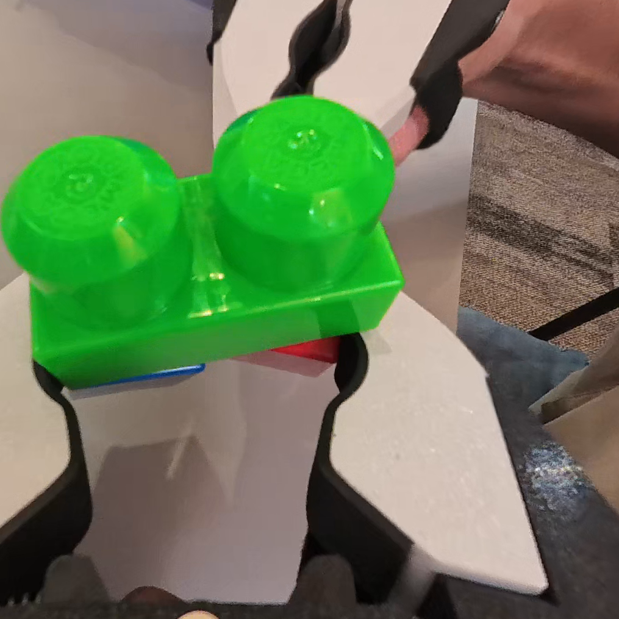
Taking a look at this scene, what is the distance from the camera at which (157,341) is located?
79 millimetres

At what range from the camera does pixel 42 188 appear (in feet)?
0.204

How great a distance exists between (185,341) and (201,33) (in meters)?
0.318

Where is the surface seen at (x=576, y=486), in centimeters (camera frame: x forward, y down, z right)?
(7.9, 2.5, 3.5)

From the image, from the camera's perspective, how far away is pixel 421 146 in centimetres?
19.8

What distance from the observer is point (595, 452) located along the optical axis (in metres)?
0.346

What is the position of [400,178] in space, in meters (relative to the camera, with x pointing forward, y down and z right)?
(0.327, -0.083, 0.052)

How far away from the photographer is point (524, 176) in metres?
1.643

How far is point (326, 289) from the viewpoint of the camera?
0.084 meters

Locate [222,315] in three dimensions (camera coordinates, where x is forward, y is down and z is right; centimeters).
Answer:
(7.9, 0.1, -1.5)

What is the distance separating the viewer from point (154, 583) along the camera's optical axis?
0.178 m

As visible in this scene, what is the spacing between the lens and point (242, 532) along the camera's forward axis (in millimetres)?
199

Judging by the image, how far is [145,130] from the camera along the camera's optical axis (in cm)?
27.2
